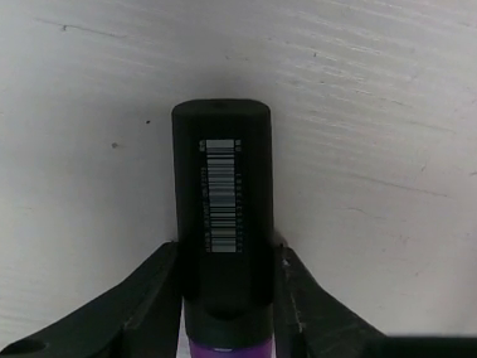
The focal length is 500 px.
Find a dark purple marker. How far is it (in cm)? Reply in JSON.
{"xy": [223, 136], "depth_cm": 12.0}
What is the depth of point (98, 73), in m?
0.123
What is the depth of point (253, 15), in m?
0.115
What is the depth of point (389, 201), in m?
0.141
